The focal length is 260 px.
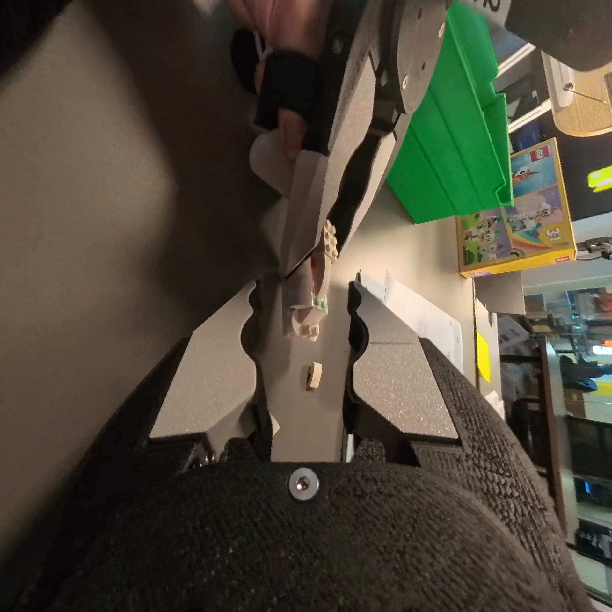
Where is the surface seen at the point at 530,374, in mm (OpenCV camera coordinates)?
(4284, 1309, 4891)

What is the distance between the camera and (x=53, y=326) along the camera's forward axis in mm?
99

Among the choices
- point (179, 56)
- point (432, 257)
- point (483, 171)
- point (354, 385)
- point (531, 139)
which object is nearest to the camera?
point (354, 385)

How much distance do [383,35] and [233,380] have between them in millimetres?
149

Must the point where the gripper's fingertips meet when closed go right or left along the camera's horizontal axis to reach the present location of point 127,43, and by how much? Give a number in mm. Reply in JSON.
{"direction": "left", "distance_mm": 89}

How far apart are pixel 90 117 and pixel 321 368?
188 mm

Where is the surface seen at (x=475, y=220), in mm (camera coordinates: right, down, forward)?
(296, -151, 450)

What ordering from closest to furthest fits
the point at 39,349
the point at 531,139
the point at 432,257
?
the point at 39,349, the point at 432,257, the point at 531,139

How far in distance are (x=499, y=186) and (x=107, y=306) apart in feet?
1.116

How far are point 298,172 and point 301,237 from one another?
3.0 centimetres

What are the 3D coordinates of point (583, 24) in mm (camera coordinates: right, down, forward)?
(107, -108, 99)

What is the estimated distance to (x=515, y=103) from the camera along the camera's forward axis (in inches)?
52.72

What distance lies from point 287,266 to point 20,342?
11.1 centimetres

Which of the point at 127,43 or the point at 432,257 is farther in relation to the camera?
the point at 432,257

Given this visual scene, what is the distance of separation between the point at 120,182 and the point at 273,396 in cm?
13.9

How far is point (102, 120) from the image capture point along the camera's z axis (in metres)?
0.118

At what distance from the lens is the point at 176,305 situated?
0.426 ft

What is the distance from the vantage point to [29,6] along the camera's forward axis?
93 millimetres

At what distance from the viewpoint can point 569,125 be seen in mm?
412

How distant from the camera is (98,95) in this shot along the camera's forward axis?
0.387 ft

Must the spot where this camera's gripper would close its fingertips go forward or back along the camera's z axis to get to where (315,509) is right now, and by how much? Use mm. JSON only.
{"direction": "back", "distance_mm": 107}

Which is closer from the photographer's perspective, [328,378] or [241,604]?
[241,604]

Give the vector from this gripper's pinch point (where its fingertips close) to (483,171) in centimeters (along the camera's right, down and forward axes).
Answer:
(17.5, -12.0, 10.0)

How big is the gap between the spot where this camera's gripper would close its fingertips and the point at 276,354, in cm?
5.1

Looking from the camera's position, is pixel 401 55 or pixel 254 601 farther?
pixel 401 55

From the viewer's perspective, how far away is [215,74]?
162mm

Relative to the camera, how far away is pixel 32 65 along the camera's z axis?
0.340 ft
